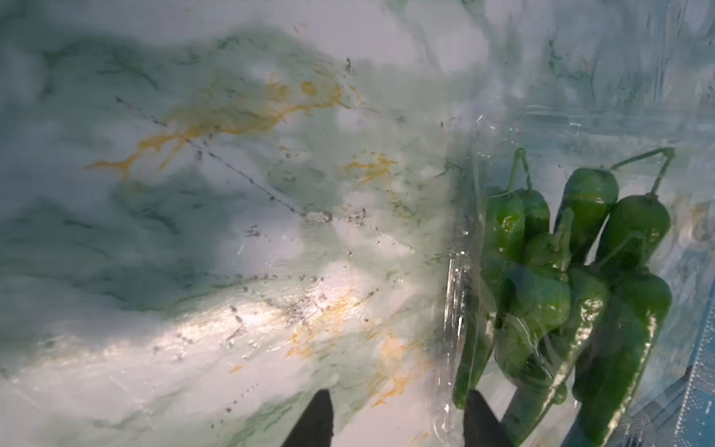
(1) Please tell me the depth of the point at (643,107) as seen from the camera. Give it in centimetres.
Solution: Depth: 24.5 centimetres.
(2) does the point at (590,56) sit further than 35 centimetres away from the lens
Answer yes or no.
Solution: No.
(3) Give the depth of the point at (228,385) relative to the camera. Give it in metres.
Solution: It's about 0.133 metres away.
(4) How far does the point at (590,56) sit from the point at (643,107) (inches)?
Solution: approx 3.6 inches
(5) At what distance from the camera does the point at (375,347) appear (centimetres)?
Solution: Around 16.4 centimetres.
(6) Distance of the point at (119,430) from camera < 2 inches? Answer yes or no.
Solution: No.
